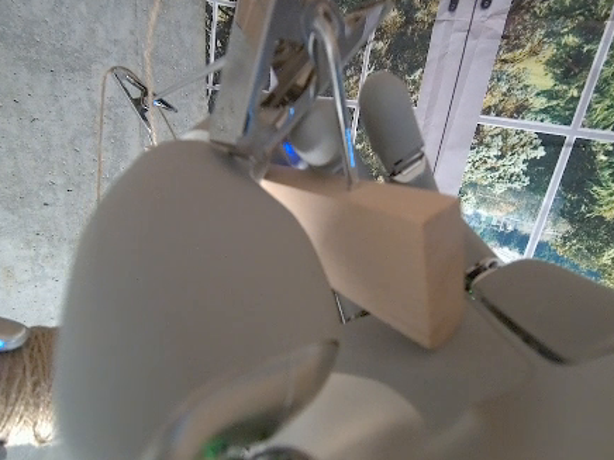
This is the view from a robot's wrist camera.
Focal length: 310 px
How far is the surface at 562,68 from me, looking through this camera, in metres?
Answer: approx. 0.400 metres
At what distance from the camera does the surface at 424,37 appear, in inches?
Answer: approx. 19.9 inches
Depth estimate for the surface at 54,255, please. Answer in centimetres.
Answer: approx. 81.7 centimetres
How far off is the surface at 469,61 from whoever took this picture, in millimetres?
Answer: approx. 466 millimetres
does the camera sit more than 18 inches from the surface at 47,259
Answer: yes
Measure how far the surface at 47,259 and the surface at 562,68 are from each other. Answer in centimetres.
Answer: approx. 110.0 centimetres
